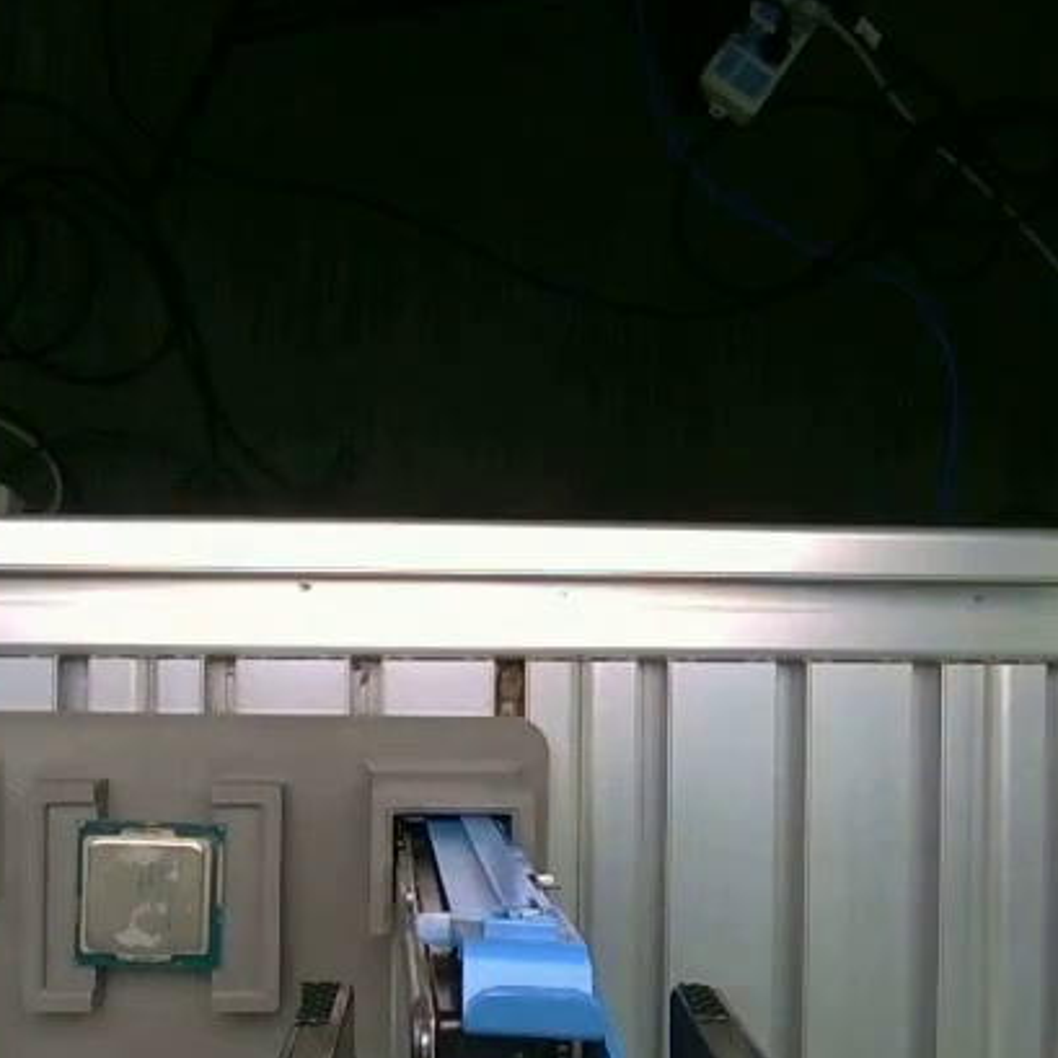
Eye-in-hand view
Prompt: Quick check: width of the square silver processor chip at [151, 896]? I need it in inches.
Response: 1.4 in.

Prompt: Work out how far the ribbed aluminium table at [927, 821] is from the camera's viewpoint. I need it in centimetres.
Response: 29.1 cm.

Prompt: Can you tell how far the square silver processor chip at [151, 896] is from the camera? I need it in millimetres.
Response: 259 mm.

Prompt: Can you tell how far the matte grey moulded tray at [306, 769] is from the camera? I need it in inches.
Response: 10.7 in.

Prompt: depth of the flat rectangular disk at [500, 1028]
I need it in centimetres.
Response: 12.3 cm.

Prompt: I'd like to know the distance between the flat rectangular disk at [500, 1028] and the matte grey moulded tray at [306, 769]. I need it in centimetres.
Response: 15.7 cm.

